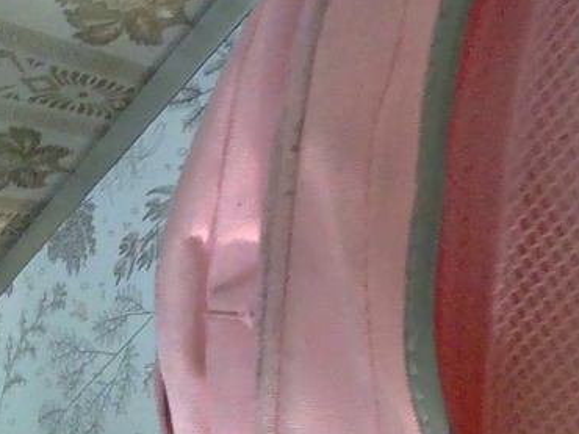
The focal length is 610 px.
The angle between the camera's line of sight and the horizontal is 48°.
